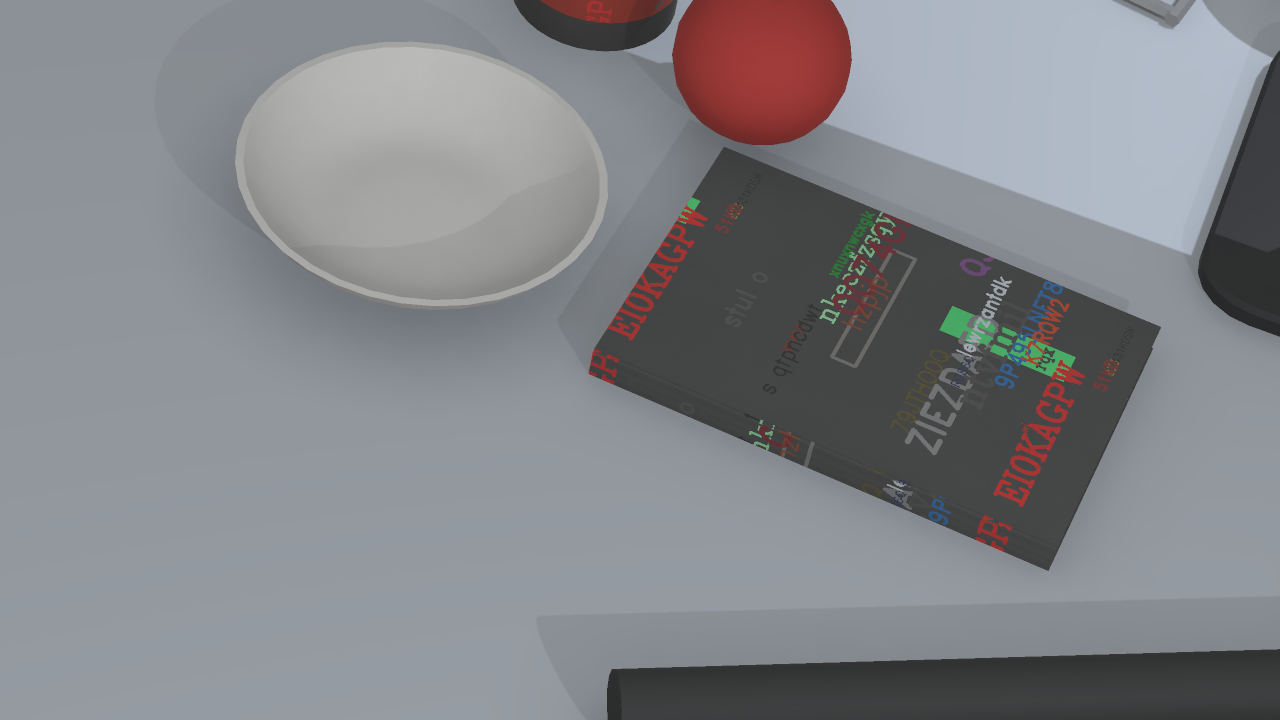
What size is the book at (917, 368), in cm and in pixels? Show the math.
True size: about 17.8 cm
Edges: (654, 256), (1105, 449)
Apparent size = sqrt((1105 - 654)^2 + (449 - 256)^2) = 491 px
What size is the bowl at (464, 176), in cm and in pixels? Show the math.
True size: about 13.6 cm
Edges: (237, 176), (607, 176)
Apparent size = 607 - 237 = 370 px
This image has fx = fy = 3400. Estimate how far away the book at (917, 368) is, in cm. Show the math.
Distance = focal length * true size / apparent size = 3400 * 17.8 / 491 = 123.3 cm
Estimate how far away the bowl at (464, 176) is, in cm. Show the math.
Distance = focal length * true size / apparent size = 3400 * 13.6 / 370 = 125.0 cm
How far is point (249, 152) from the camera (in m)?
1.238
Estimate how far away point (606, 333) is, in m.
1.218
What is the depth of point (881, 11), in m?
1.378
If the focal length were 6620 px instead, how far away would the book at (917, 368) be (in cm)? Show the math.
Distance = focal length * true size / apparent size = 6620 * 17.8 / 491 = 240.0 cm
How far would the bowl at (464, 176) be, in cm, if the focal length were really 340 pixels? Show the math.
Distance = focal length * true size / apparent size = 340 * 13.6 / 370 = 12.5 cm
